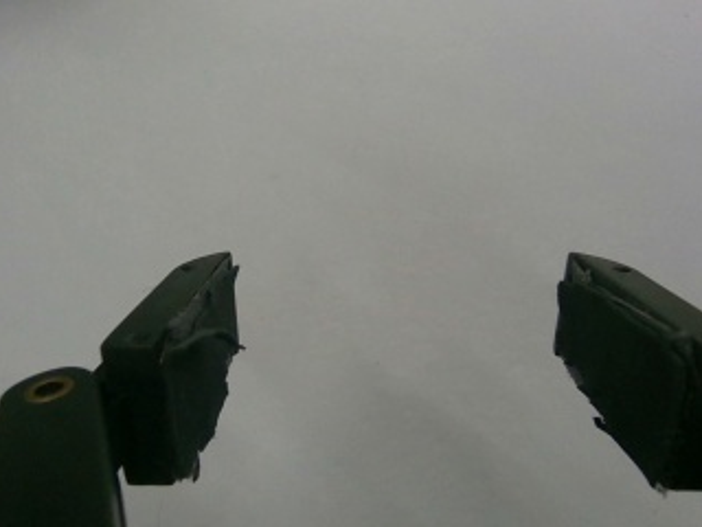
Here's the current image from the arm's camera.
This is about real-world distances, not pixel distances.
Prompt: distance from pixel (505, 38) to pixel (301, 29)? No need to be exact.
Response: 11 cm.

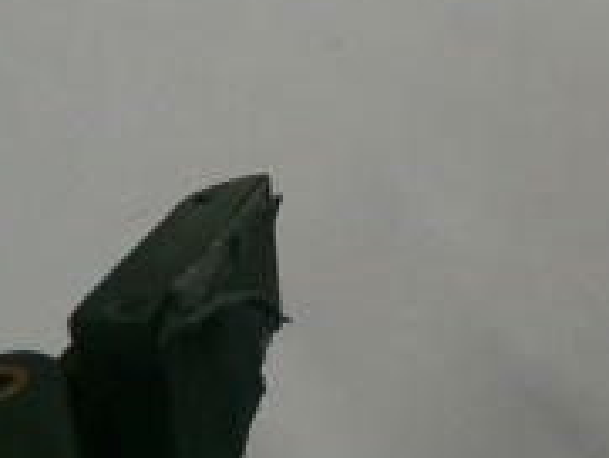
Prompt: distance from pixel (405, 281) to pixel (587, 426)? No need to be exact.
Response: 5 cm.

